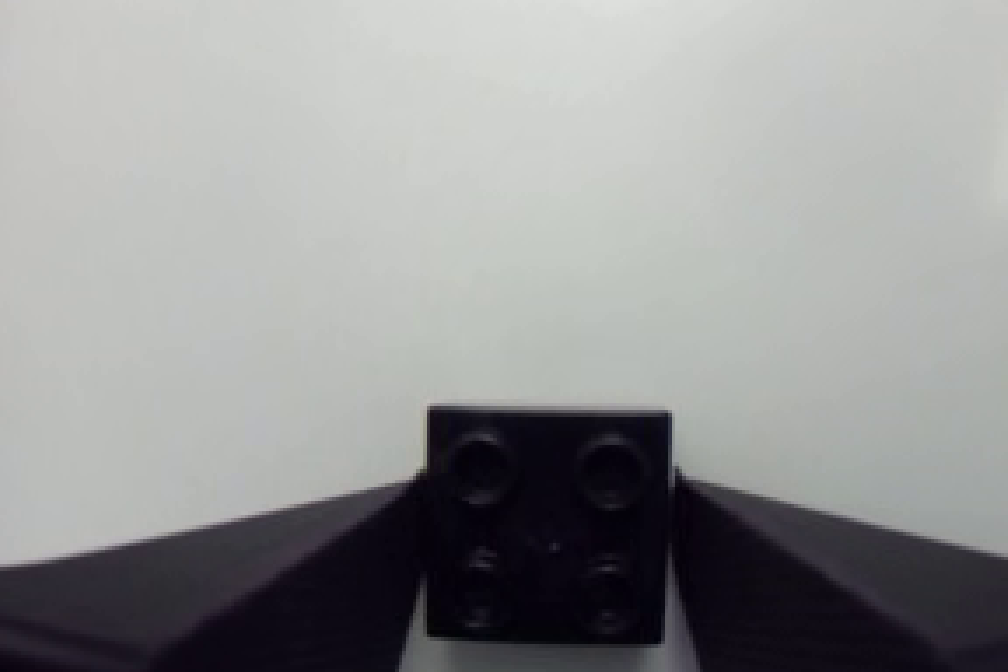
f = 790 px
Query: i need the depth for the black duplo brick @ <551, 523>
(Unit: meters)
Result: Maybe 0.094 meters.
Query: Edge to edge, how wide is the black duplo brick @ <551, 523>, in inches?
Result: Around 1.2 inches across.
